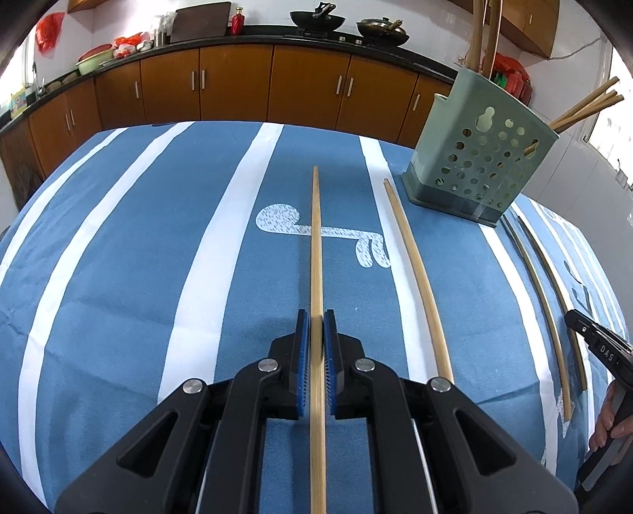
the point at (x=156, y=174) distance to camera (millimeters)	193
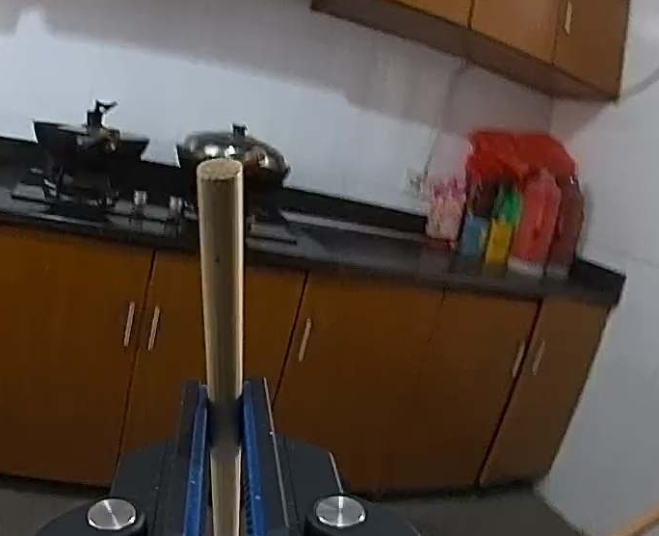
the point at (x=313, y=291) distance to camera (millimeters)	1482
